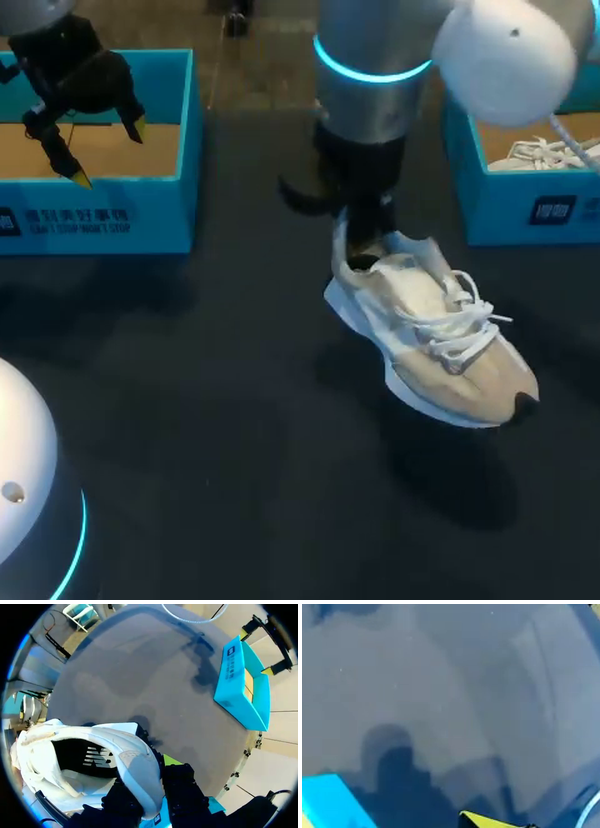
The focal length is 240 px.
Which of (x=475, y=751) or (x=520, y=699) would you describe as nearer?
(x=475, y=751)

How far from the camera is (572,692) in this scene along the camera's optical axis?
401 millimetres

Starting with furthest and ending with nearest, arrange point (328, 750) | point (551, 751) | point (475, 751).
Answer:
point (551, 751) → point (475, 751) → point (328, 750)

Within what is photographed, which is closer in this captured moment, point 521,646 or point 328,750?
point 328,750

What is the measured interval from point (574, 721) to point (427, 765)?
27.5cm

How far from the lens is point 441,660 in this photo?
1.162 feet

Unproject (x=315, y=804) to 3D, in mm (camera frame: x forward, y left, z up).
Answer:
(169, 111, -77)

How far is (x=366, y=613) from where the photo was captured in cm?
34.6

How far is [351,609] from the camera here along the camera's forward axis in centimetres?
34.3

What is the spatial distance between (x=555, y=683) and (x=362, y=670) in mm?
325

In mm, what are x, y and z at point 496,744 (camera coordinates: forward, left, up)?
(348, -68, -40)

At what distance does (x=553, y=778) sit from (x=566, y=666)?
0.654 ft

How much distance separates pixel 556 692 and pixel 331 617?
400 mm

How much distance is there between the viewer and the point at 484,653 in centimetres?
37.3

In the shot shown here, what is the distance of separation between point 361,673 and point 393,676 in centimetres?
4.8

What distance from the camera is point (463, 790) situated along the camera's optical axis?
32.4 centimetres

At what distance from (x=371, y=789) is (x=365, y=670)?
6.69 inches

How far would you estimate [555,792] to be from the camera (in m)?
0.357

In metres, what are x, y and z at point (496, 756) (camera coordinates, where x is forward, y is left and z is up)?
(0.344, -0.068, -0.057)

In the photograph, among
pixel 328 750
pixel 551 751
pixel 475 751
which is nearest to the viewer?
pixel 328 750

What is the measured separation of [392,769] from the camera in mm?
308

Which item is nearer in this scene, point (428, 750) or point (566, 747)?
point (428, 750)

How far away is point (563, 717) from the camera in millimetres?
385
